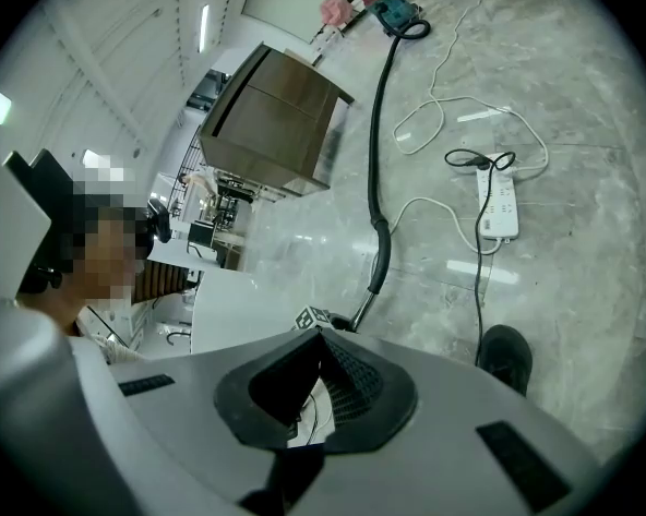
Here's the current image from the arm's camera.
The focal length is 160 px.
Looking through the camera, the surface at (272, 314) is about 94.3 cm away.
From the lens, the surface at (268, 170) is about 87.1 cm away.
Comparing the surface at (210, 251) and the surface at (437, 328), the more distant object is the surface at (210, 251).
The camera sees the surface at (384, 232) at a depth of 52.4 cm.
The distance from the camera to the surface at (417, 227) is 47.7 cm.
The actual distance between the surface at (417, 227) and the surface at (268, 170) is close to 84.3 cm.
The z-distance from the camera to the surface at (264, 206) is 253.6 cm.
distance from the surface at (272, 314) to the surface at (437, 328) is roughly 84.4 cm
